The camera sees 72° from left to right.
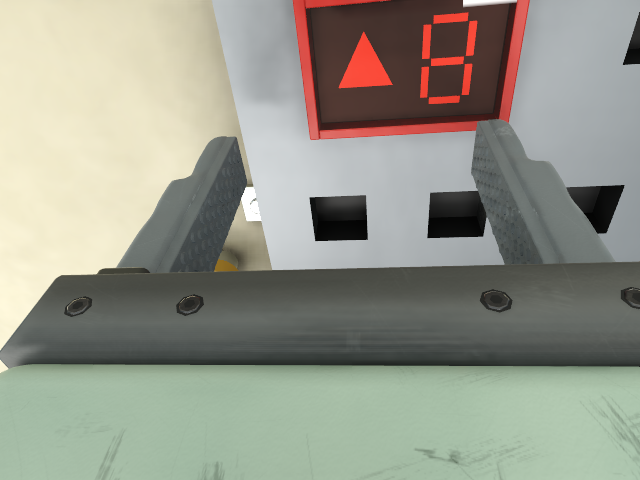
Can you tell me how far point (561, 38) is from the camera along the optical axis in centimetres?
15.9

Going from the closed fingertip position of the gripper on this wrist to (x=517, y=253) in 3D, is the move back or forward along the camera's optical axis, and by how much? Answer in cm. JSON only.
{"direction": "back", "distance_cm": 5.0}

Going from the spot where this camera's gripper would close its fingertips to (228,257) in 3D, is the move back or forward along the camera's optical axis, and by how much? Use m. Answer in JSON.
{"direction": "forward", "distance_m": 0.117}

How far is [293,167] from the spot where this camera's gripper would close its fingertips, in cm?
4.7

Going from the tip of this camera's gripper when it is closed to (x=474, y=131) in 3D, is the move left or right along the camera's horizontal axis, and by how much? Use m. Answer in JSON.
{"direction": "right", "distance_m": 0.051}

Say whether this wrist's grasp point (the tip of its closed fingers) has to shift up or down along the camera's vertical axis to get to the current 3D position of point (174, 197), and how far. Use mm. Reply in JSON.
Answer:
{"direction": "down", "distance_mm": 19}

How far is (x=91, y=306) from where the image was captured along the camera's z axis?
0.078 meters

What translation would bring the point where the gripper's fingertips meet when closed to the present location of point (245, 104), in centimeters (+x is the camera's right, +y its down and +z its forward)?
(-4.3, -2.5, 2.3)

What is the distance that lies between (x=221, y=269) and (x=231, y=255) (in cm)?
2.1

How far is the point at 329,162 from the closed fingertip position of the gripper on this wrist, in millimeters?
38

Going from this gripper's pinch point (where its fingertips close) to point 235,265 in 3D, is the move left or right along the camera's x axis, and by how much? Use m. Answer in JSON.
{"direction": "left", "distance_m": 0.066}

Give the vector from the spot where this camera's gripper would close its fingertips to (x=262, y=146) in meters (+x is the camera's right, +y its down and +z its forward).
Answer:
(-0.038, -0.010, 0.035)

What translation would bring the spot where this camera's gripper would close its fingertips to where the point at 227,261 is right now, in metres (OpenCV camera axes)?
(-0.070, 0.045, 0.114)

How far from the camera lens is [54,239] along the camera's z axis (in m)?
0.287

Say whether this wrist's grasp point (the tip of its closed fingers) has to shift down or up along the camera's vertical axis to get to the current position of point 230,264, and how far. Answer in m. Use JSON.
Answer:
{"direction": "down", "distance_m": 0.046}

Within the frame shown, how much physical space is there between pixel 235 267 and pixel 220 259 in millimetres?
12

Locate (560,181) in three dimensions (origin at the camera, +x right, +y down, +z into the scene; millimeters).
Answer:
(63, -15, 115)

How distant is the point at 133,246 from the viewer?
0.369 ft

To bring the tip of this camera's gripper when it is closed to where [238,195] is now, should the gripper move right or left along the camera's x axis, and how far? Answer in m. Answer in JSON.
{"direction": "left", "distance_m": 0.042}
